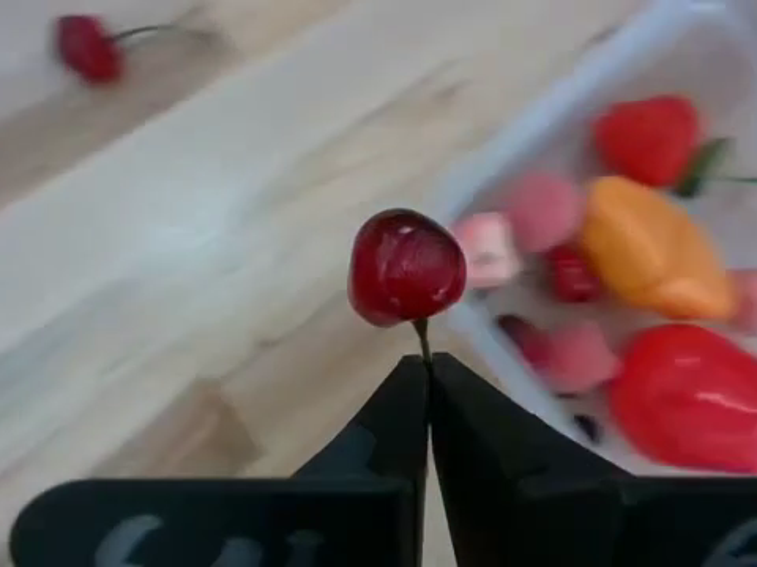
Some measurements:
how long is the thing, the small red cherry @ (573, 281)
A) 0.023 m
B) 0.002 m
C) 0.005 m
D) 0.011 m
=> A
How wide does the hand have to open to take the small red cherry @ (573, 281)? Answer in m.
=> 0.016 m
Where along the depth axis is the red strawberry @ (647, 133), counting from the camera?
A) 0.100 m
B) 0.204 m
=> B
Report the depth value at the small red cherry @ (573, 281).
A) 1.054 m
B) 0.610 m
C) 0.353 m
D) 0.205 m
=> D
